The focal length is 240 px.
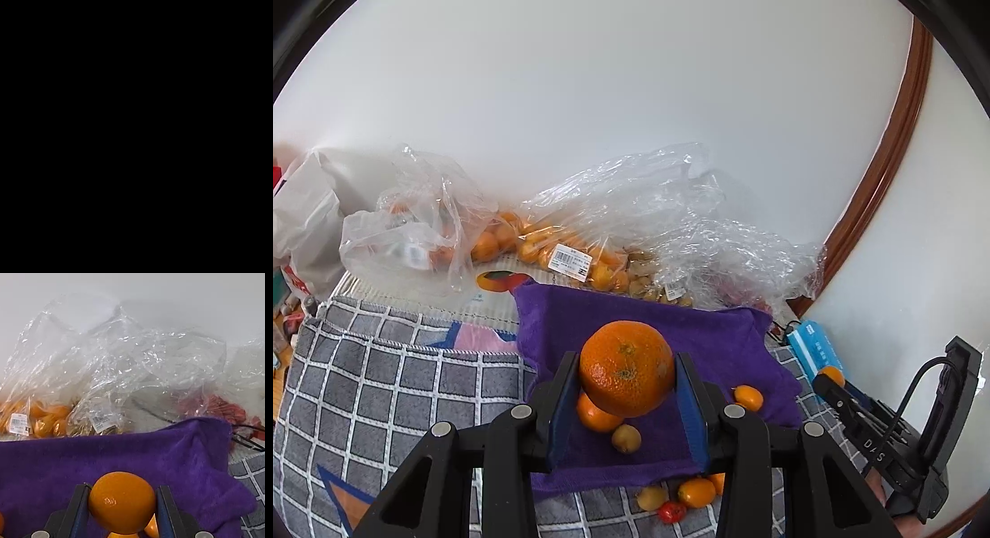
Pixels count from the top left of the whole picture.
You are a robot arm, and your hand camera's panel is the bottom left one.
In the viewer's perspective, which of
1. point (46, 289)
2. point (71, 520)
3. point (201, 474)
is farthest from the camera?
point (46, 289)

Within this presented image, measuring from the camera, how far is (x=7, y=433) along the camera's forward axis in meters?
0.417

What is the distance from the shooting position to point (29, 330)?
13.46 inches

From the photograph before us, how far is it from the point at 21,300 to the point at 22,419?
23.0 centimetres

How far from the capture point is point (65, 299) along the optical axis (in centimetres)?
39.9

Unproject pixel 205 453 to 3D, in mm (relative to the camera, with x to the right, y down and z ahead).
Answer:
(95, 60, 290)

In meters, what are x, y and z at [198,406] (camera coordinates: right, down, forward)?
(0.100, 0.001, 0.354)

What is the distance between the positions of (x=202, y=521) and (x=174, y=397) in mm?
181

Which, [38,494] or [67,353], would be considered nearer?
[38,494]

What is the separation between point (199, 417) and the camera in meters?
0.341

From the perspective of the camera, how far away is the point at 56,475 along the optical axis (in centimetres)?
31.1

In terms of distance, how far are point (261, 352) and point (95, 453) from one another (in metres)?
0.337

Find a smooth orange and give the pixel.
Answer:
(121, 504)

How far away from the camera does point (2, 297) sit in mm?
383

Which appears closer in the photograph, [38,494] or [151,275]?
[38,494]

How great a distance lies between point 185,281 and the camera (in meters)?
0.394

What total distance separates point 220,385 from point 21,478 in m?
0.361

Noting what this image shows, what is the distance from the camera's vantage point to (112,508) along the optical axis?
0.097 m
